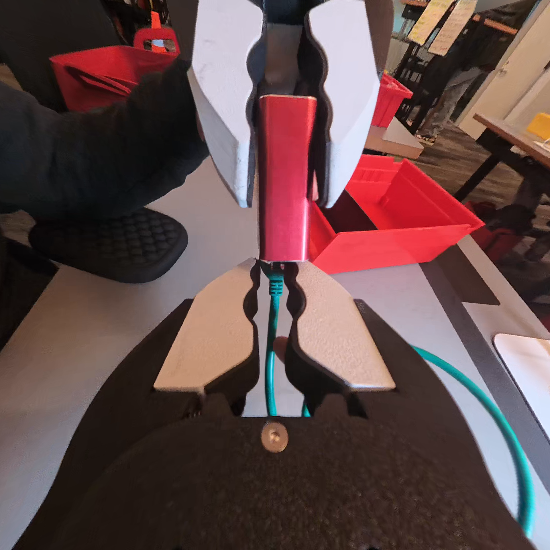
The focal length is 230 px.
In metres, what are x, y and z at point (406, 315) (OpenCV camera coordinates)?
(0.203, 0.062, 0.357)

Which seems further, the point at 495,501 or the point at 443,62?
the point at 443,62

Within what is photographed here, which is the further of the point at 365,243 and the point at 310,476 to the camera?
the point at 365,243

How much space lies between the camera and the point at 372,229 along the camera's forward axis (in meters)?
0.34

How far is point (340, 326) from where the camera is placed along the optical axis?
0.08m

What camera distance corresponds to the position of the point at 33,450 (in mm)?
185

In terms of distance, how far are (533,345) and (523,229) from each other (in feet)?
6.16

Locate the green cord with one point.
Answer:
(272, 333)

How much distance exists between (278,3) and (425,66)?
3.90 meters

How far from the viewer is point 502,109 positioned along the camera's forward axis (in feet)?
12.64

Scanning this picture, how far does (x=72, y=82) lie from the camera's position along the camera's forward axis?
59.0cm

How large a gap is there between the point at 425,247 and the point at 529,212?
201.7 centimetres

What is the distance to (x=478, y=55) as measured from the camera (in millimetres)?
2394

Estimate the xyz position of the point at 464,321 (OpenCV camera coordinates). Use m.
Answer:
(0.307, 0.076, 0.374)

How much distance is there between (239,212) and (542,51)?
232.05 inches

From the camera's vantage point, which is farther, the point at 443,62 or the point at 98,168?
the point at 443,62

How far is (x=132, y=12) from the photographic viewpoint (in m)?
2.81

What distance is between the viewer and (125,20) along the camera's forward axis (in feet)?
9.35
